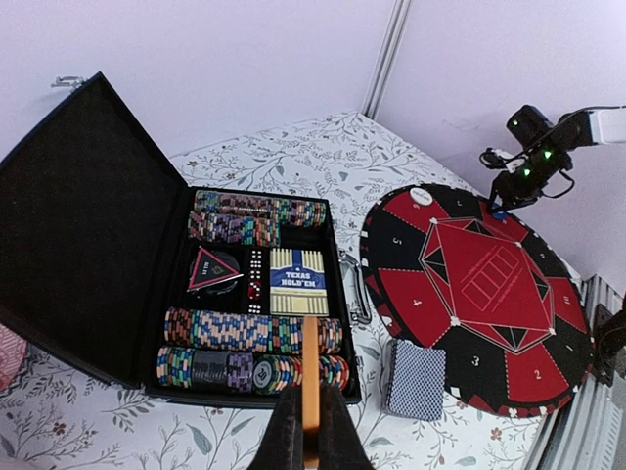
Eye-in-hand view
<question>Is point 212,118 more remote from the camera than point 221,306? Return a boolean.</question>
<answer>True</answer>
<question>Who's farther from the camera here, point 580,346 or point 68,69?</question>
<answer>I think point 580,346.</answer>
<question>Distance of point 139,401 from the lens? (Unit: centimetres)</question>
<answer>Its depth is about 26.8cm.</answer>
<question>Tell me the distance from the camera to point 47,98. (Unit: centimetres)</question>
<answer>It's about 32.2cm away.</answer>
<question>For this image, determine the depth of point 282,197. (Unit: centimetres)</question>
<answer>Point 282,197 sits about 46.4cm away.</answer>
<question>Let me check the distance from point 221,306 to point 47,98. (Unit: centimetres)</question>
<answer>~36.1cm</answer>
